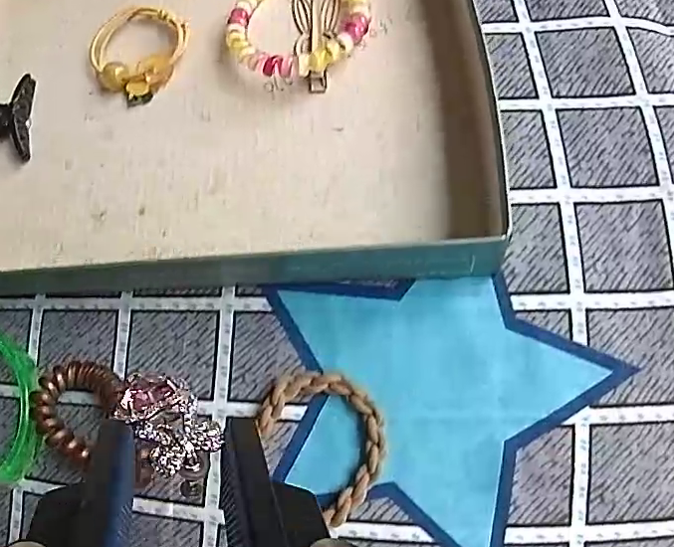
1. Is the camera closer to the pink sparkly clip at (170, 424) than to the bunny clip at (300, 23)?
Yes.
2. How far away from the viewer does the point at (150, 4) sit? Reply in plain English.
Measured from the camera, the point at (150, 4) is 27.5 centimetres away.
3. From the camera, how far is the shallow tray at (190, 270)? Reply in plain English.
Measured from the camera, the shallow tray at (190, 270) is 20.3 centimetres away.
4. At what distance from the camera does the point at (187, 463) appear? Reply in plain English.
Along the camera's viewing axis, the point at (187, 463) is 12.6 centimetres out.
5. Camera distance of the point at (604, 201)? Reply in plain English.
The point at (604, 201) lies at roughly 21.5 centimetres from the camera.
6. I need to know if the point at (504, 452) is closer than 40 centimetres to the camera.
Yes.
